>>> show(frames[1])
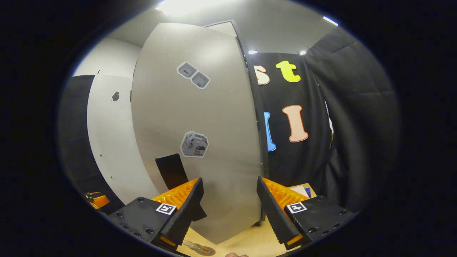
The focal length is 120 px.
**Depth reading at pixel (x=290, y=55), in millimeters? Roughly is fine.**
About 757 mm.

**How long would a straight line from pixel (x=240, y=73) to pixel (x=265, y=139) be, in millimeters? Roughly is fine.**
About 198 mm.

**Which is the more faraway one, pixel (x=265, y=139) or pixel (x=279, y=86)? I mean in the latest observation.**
Pixel (x=279, y=86).

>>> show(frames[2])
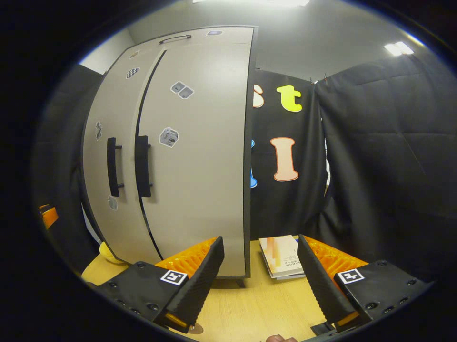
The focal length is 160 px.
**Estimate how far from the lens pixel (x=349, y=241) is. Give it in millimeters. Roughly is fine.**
About 588 mm.

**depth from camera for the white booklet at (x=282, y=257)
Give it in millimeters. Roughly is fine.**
About 497 mm.

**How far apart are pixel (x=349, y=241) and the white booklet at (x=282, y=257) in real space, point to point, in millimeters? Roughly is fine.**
About 501 mm.

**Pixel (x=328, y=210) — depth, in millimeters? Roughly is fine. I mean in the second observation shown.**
About 840 mm.

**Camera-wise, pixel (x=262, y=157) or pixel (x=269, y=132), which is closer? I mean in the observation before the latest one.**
Pixel (x=262, y=157).

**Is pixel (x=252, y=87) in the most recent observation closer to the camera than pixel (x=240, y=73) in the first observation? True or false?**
False.

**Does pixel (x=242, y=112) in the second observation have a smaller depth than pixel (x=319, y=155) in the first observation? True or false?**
True.

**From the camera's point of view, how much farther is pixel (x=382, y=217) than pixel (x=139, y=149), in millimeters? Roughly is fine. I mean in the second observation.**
About 101 mm.

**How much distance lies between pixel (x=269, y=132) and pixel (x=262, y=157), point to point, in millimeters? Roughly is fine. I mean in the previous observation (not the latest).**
About 540 mm.

